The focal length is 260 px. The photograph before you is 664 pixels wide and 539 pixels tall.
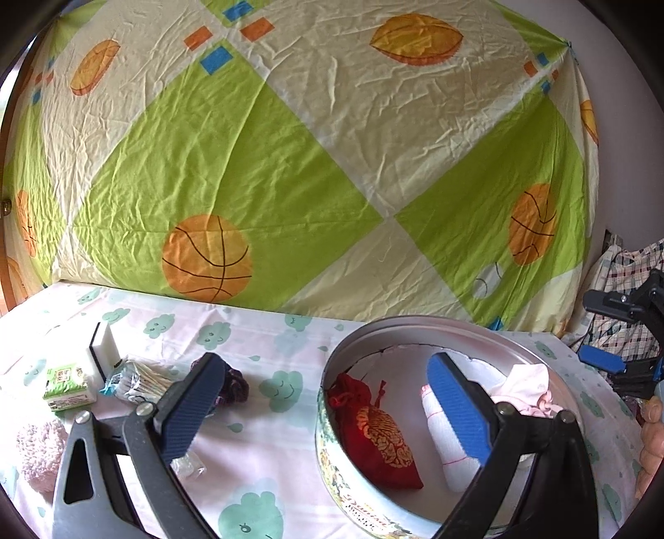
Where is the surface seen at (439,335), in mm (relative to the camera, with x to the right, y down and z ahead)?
(152, 68, 306)

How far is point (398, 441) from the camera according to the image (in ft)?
0.502

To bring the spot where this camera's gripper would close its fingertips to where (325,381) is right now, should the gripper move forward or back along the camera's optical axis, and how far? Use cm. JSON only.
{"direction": "forward", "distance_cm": 5.0}

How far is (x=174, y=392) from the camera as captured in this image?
0.074 m

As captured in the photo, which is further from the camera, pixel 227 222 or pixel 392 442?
pixel 227 222

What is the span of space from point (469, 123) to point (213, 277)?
0.443 metres

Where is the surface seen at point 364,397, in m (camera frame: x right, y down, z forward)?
(0.035, 0.100, 0.206)

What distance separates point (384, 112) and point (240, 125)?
7.18 inches

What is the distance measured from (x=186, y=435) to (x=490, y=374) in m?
0.341

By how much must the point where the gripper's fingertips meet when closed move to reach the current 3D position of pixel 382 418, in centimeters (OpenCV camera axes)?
(4.5, 6.9, 4.1)

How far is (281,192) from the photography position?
0.982ft

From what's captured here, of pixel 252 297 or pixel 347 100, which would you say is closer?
pixel 347 100

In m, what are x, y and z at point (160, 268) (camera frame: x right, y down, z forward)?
(-0.255, -0.024, 0.335)

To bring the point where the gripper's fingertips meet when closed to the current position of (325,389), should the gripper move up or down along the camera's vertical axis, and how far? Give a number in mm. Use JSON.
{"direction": "down", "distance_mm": 42}

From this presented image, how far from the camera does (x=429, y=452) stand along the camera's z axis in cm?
16.9

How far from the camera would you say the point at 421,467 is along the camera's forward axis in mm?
155

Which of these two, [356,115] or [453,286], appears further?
[453,286]

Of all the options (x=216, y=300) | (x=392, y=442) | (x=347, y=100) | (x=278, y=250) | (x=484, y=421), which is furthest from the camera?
(x=216, y=300)

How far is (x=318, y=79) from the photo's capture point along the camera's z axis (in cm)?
24.3

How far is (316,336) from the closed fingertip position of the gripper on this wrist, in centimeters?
22.5

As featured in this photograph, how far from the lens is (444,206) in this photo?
0.331m

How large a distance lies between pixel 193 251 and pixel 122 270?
162 millimetres

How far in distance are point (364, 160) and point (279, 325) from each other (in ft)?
0.839

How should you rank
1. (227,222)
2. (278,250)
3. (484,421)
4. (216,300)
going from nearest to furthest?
(484,421), (227,222), (278,250), (216,300)

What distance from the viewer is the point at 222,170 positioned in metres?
0.280

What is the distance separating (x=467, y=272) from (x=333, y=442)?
0.360 metres

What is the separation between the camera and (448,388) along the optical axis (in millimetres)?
90
